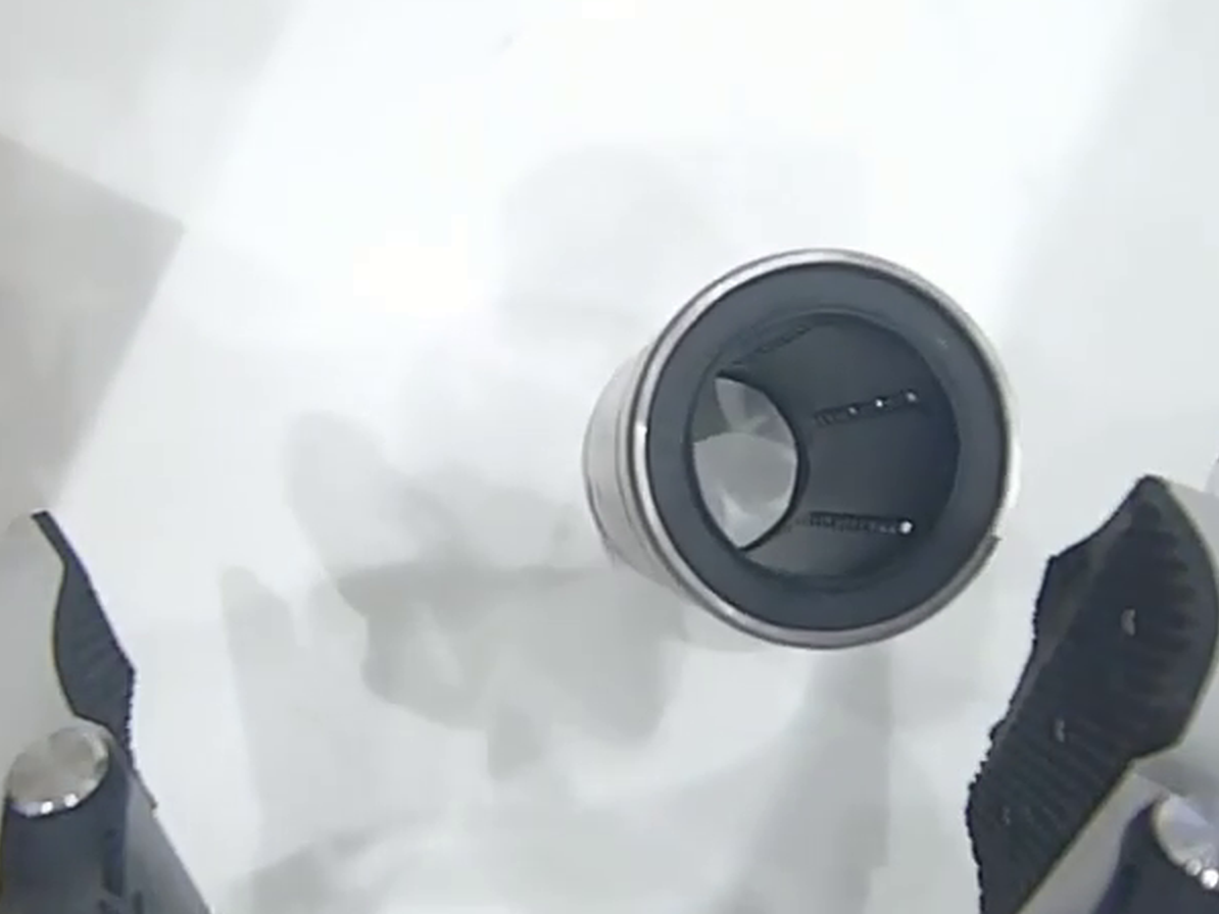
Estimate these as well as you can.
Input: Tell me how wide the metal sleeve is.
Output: Just about 51 mm.
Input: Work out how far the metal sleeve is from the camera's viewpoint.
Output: The camera is 179 mm from the metal sleeve.
